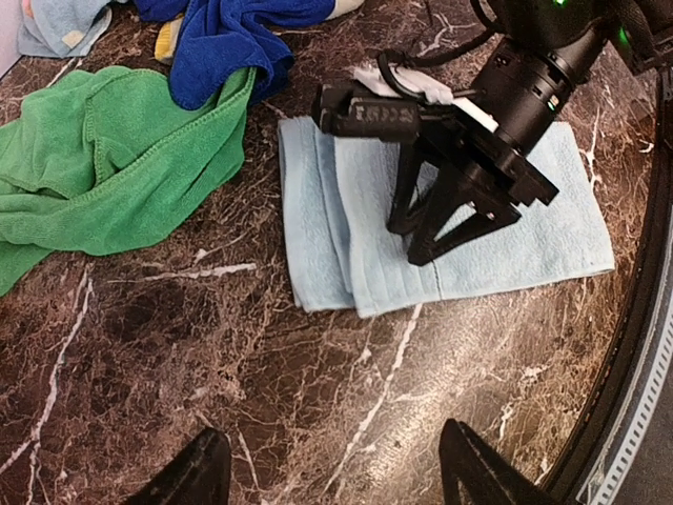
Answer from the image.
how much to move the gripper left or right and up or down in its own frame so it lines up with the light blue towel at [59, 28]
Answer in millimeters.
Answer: 269 mm left; 193 mm up
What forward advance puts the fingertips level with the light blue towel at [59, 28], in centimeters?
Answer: 24.4 cm
